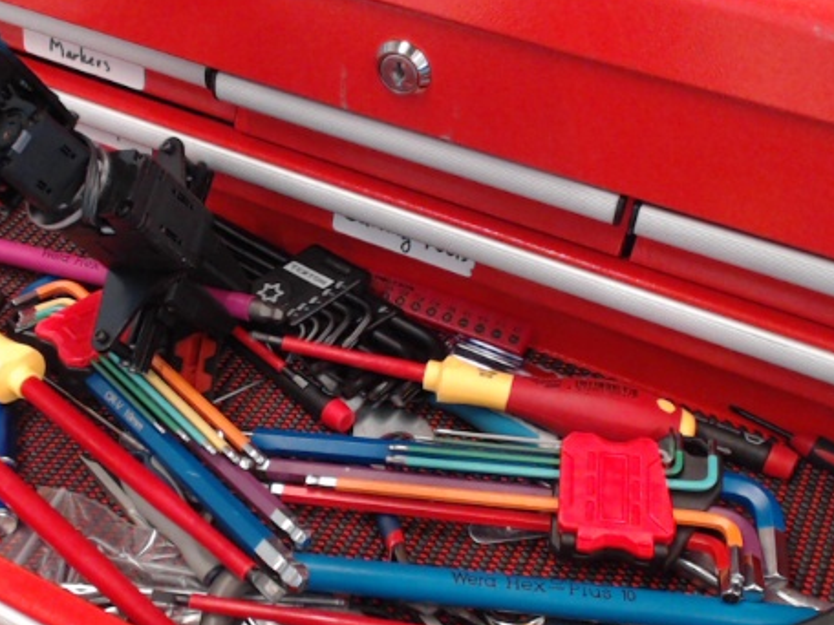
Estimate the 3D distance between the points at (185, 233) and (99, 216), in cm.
3.3
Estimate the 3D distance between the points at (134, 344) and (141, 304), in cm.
1.9
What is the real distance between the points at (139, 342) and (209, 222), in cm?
5.6
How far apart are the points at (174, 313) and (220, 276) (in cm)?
2.5
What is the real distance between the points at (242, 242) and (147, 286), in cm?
4.1
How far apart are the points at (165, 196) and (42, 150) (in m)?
0.045
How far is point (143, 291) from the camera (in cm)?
44.2
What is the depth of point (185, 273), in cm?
41.5
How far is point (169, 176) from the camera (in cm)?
40.9
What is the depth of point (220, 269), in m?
0.425
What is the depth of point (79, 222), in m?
0.406
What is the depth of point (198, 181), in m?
0.469
